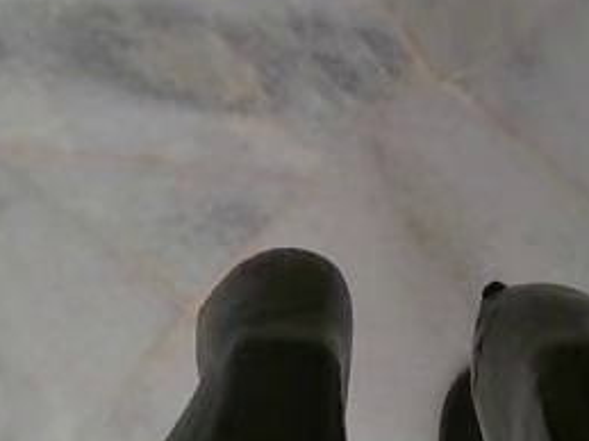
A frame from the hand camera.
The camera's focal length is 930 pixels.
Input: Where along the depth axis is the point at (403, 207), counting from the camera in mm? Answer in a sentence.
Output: The scene depth at the point at (403, 207) is 676 millimetres.
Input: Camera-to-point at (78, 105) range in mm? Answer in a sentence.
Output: Seen from the camera, the point at (78, 105) lies at a depth of 709 millimetres.
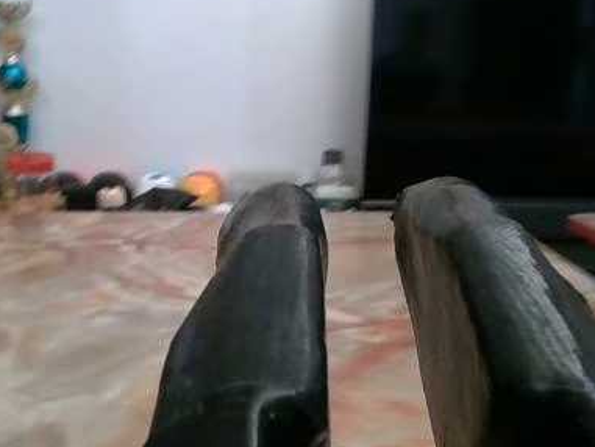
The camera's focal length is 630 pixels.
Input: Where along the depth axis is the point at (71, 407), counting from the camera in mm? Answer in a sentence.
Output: The scene depth at the point at (71, 407) is 442 millimetres.
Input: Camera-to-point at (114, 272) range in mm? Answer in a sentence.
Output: Seen from the camera, the point at (114, 272) lies at a depth of 713 millimetres.
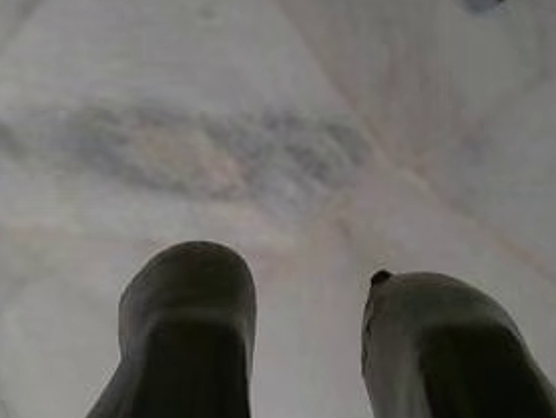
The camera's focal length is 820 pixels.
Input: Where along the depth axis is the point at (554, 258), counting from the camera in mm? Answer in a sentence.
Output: The scene depth at the point at (554, 258) is 673 millimetres.
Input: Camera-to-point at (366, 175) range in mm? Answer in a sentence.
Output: Seen from the camera, the point at (366, 175) lies at a depth of 695 millimetres.
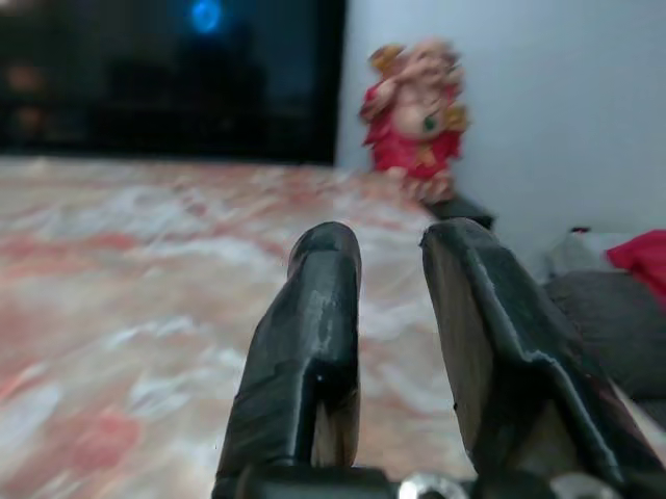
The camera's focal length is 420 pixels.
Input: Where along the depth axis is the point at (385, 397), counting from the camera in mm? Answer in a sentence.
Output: The scene depth at the point at (385, 397) is 282 millimetres.
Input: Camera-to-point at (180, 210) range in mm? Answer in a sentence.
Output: Seen from the camera, the point at (180, 210) lies at a depth of 580 millimetres.
